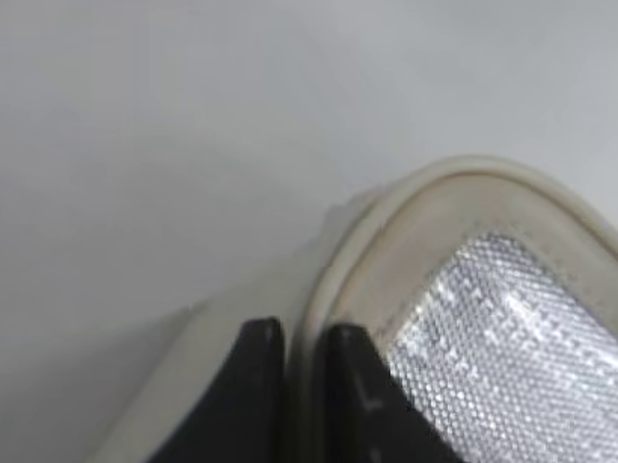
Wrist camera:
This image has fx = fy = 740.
Is the surface at [256, 267] in front of the surface at [584, 163], as seen from the camera? yep
How far back from the lens is the surface at [341, 456] (inches)? 3.6
camera to the surface at [125, 49] distance pls
Answer in inches. 11.2
ok so the surface at [385, 457] and the surface at [134, 134], which one is further away from the camera in this shot surface at [134, 134]
